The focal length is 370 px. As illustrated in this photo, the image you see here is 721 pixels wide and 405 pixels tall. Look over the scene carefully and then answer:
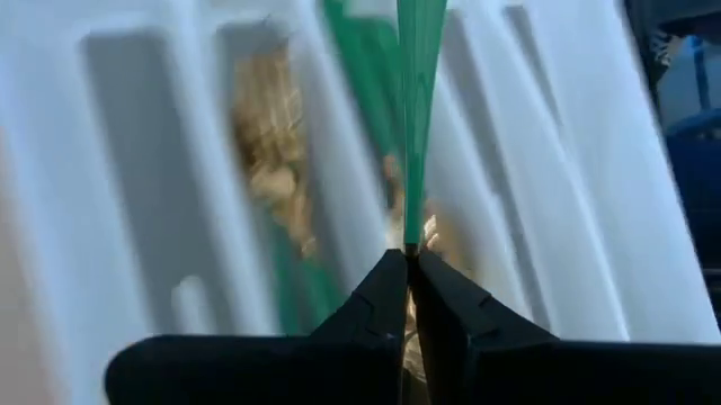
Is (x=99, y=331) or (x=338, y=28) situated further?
(x=338, y=28)

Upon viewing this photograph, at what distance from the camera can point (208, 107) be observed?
0.556ft

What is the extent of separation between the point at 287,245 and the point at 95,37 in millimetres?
132

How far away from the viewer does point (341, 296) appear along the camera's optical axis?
0.18m

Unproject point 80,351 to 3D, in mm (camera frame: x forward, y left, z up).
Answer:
(154, 121, -62)

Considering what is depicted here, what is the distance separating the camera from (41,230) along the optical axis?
15.5 cm

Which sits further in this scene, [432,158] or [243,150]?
[432,158]

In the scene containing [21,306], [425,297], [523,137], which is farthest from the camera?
[523,137]

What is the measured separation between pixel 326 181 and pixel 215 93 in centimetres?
6.9

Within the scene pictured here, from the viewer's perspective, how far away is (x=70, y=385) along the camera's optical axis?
5.95 inches

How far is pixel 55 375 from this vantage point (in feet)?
0.49

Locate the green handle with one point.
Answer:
[409,231]

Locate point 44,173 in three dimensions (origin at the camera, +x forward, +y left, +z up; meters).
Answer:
(0.158, 0.139, 0.014)

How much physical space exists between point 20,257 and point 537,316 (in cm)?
26.2

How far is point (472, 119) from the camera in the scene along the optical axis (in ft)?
0.74

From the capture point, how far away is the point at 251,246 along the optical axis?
170 mm

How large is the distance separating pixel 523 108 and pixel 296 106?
0.13 m

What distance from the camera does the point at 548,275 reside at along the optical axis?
0.22m
